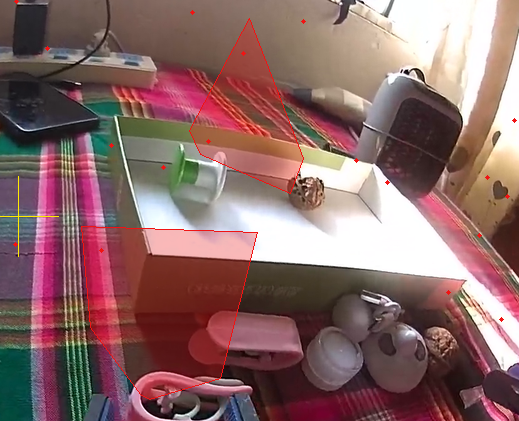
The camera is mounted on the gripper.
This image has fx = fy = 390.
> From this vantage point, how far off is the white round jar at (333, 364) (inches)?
It's 7 inches away.
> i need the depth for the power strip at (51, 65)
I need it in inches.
Looks like 15 inches.
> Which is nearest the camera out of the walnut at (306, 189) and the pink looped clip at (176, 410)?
the pink looped clip
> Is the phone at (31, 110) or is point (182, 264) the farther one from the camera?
The phone at (31, 110) lies farther out.
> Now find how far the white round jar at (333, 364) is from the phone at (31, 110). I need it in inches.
Around 12 inches.
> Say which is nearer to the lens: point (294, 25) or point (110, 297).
Point (110, 297).
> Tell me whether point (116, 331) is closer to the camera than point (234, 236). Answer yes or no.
yes
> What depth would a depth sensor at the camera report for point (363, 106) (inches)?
Maybe 24 inches.
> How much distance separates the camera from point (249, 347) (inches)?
Estimated at 6 inches.
